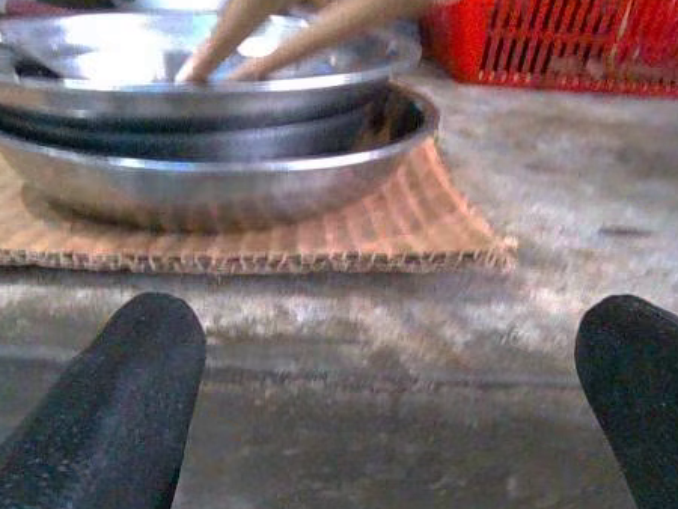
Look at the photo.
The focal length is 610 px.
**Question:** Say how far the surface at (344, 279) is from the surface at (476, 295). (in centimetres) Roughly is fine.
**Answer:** 4 centimetres

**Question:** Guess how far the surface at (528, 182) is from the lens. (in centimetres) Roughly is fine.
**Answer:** 26 centimetres

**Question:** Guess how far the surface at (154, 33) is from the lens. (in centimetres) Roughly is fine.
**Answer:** 26 centimetres

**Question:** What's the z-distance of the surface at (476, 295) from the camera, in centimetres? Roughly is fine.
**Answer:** 17 centimetres

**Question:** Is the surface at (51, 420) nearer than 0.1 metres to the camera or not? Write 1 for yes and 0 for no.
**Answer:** 1

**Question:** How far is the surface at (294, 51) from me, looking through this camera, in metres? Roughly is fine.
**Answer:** 0.18 metres

